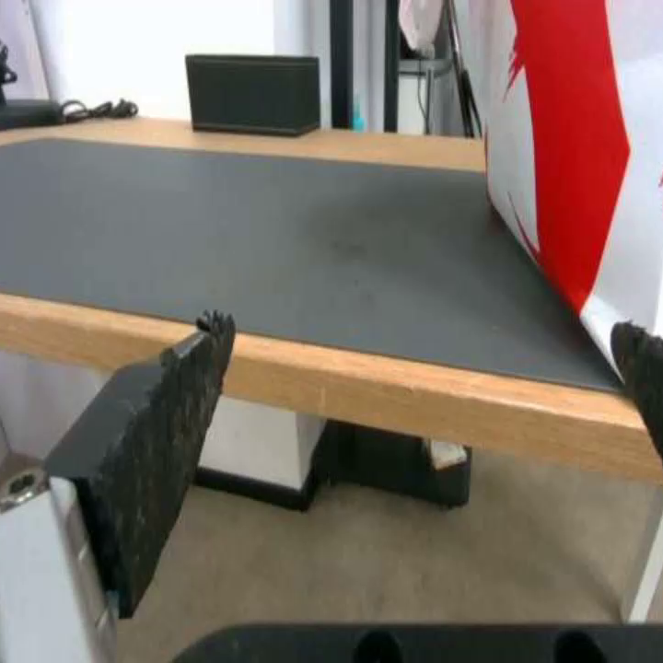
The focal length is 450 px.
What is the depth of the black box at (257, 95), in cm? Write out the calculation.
Physical size ≈ 22.2 cm
Edges: (190, 94), (319, 96)
Size in the image = √((319 - 190)² + (96 - 94)²) = 129 px
Distance from the camera = focal length × physical size / size in the image = 450 × 22.2 / 129 = 77.4 cm
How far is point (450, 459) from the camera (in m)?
1.30
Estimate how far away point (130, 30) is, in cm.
90.7
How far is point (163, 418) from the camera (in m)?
0.10
